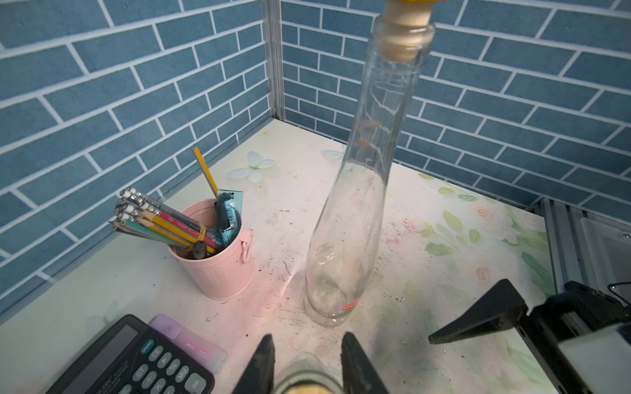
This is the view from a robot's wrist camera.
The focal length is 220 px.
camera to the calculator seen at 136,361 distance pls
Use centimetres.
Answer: 26.7 cm
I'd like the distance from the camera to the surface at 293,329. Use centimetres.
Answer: 32.0 cm
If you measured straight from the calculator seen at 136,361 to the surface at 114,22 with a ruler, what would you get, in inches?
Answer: 16.9 in
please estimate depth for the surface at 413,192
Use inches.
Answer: 19.9 in
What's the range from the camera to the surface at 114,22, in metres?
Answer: 0.314 m
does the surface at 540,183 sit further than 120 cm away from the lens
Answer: no
